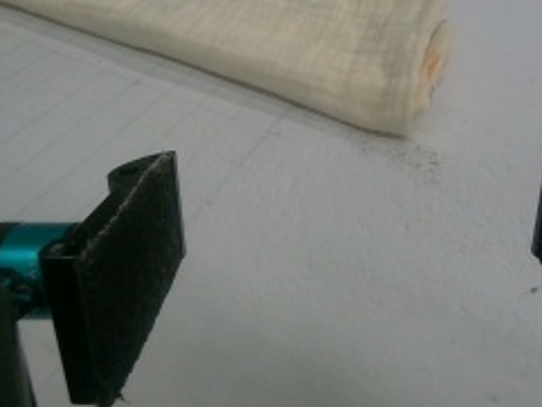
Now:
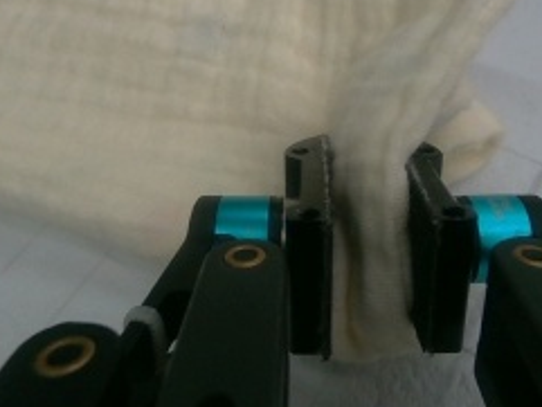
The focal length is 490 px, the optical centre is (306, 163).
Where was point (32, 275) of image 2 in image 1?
[58, 117]
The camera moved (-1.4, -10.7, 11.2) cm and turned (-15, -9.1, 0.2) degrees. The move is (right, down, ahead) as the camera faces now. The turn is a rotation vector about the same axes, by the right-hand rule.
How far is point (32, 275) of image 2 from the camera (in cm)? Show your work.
Match in image 1: (58, 117)
Lens distortion: small
Without the rotation = (58, 117) rotated by (15, 9.1, -0.2) degrees = (138, -11)
Disparity in y = -11 - 275 = -286 px
Pixels from centre = -11 - 163 = -174 px
Depth = (focal length · move down - pixels from centre · move ahead) / disparity = (490 · (-10.7) - (-174) · 11.2) / (-286) = (-5243 - (-1948.8)) / (-286) = -3294.2 / (-286) = 11.5 cm
